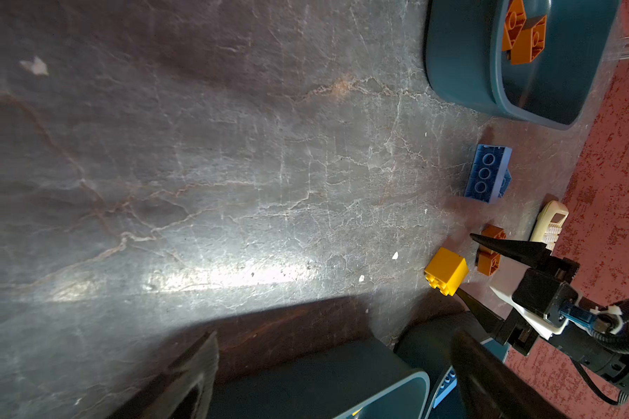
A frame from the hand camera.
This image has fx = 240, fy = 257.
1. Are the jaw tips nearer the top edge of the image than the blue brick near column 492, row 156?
No.
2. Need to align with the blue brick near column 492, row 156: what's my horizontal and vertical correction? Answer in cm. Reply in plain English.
Move 19.3 cm right and 1.3 cm up to align with the blue brick near column 492, row 156.
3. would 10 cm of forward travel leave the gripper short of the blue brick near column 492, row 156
Yes.
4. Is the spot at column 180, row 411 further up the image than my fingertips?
No.
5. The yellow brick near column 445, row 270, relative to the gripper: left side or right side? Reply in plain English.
Right, no doubt.
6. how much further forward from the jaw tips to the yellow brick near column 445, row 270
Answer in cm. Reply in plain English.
About 16.8 cm.
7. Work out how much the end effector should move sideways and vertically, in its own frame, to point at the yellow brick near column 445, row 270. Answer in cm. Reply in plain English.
The in-plane displacement from the gripper axis to the yellow brick near column 445, row 270 amounts to 14.1 cm right and 10.8 cm down.
